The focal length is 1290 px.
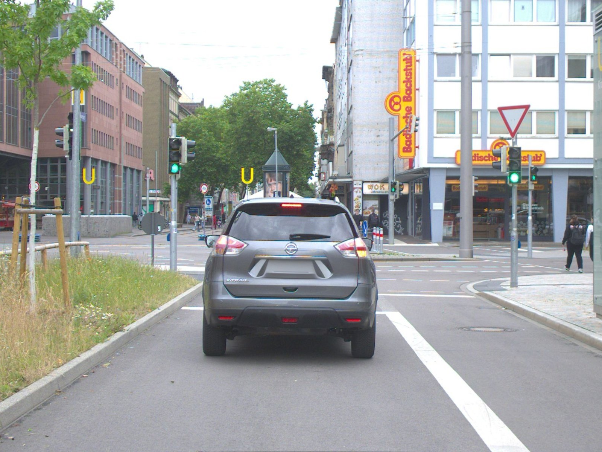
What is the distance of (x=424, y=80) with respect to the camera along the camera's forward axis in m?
66.9

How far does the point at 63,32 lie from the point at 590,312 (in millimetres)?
9558

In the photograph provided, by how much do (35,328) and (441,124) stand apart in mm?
53778

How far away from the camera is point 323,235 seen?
13.4m

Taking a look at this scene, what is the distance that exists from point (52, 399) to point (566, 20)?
57.7 meters

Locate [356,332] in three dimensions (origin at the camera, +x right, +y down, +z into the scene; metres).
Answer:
(0.54, 1.03, 12.49)

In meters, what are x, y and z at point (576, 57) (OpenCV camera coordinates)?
(13.82, -8.40, 64.59)

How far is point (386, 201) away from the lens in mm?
79571

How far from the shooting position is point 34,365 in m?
11.3

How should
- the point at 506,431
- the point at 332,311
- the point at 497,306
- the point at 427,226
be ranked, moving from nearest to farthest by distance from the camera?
the point at 506,431
the point at 332,311
the point at 497,306
the point at 427,226

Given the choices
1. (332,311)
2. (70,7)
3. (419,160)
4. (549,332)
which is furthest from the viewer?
(419,160)

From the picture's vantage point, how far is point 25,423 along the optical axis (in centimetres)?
922

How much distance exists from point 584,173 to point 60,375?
56.5m

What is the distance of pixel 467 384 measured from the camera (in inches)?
474

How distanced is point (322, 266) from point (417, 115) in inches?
2164

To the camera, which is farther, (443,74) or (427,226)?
(427,226)

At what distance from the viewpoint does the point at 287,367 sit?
42.8 ft

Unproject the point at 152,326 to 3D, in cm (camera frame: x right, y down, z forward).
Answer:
(-186, 126, 1619)

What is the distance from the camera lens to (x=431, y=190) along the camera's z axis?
71825 millimetres

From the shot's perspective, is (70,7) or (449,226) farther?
(449,226)

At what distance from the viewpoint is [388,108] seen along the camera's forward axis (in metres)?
79.1

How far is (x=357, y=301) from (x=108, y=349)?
8.97 ft

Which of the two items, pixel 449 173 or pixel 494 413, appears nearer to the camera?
pixel 494 413
